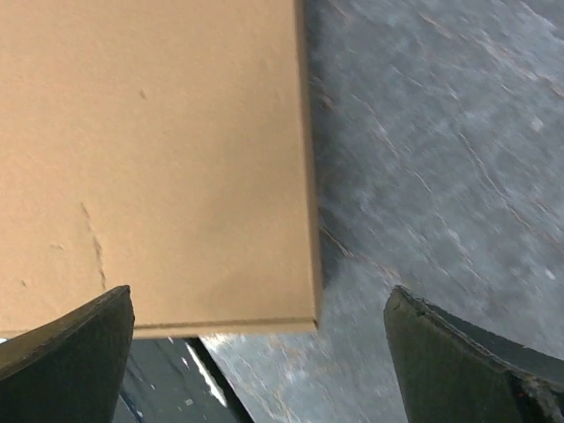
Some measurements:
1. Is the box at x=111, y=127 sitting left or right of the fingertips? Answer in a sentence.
The side of the gripper that the box is on is the left.
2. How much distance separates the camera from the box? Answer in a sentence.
The box is at a depth of 0.194 m.
